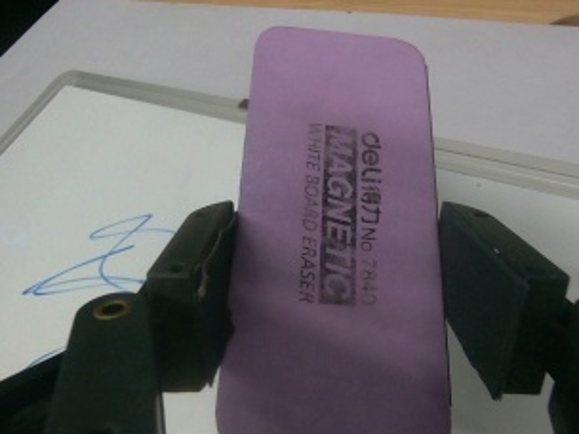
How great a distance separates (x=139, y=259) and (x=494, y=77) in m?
0.227

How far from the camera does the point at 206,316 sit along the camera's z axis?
75 mm

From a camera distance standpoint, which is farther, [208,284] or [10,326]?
[10,326]

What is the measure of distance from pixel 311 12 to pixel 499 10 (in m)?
0.137

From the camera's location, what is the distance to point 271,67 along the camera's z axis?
0.109m

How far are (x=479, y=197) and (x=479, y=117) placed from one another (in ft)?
0.193

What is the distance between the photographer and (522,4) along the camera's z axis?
0.921ft

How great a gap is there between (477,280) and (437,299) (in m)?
0.011

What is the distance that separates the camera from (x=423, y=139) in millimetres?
99

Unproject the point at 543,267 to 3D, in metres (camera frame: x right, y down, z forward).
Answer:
(0.043, 0.008, 0.068)

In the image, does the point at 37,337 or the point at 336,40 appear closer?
the point at 336,40

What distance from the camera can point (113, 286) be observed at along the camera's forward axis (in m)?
0.232

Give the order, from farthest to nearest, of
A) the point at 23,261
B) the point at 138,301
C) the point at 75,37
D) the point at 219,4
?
the point at 75,37 > the point at 219,4 > the point at 23,261 > the point at 138,301

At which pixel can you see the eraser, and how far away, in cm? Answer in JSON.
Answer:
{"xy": [339, 235], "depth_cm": 9.2}

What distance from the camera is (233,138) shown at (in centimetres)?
26.1

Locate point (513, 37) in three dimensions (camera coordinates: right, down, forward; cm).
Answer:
(13.5, -10.9, 24.6)

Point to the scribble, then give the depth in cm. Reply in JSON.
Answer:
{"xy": [107, 257], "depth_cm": 24.5}

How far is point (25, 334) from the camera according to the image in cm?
23.6

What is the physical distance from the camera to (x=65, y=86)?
1.201ft
